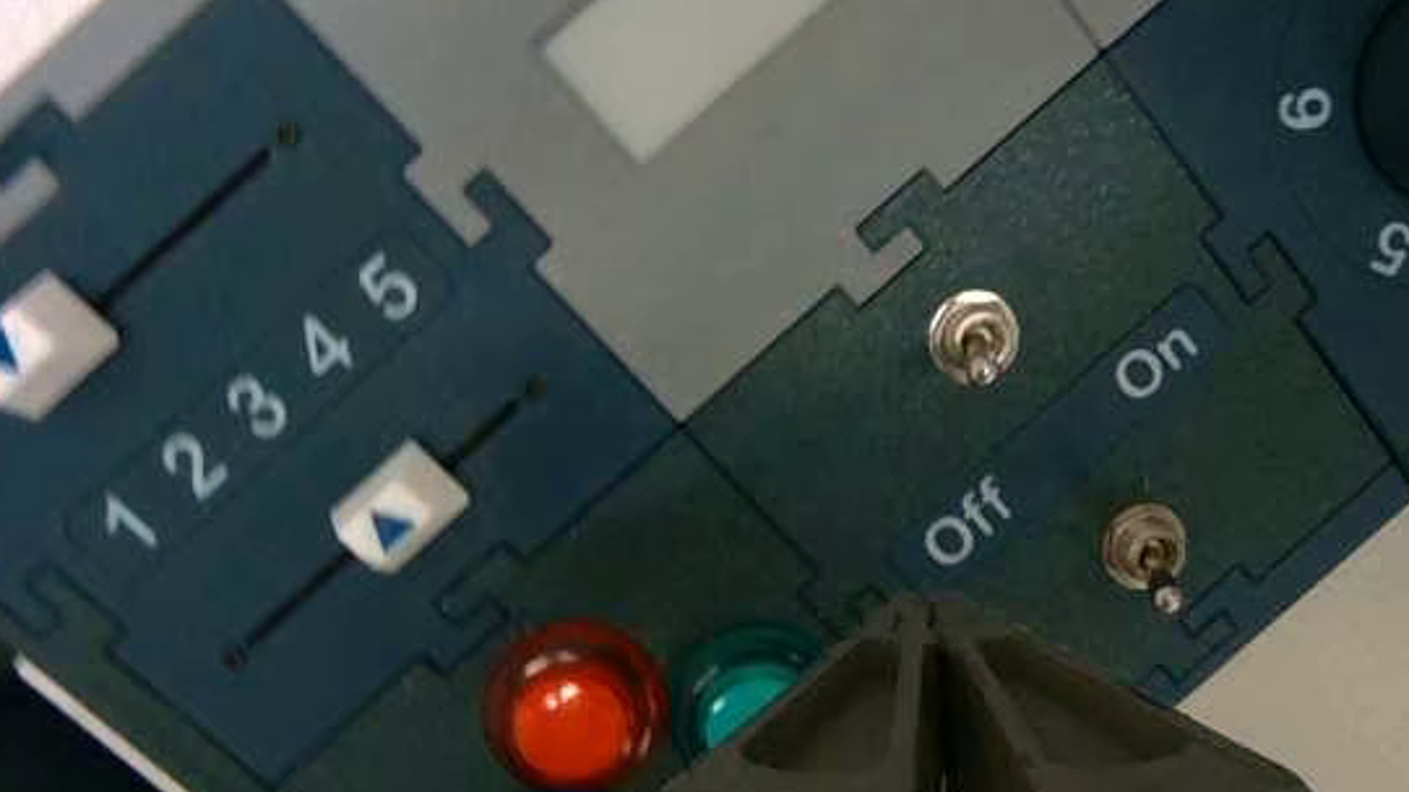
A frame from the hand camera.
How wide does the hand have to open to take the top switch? 0.6 in
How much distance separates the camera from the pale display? 7.4 in
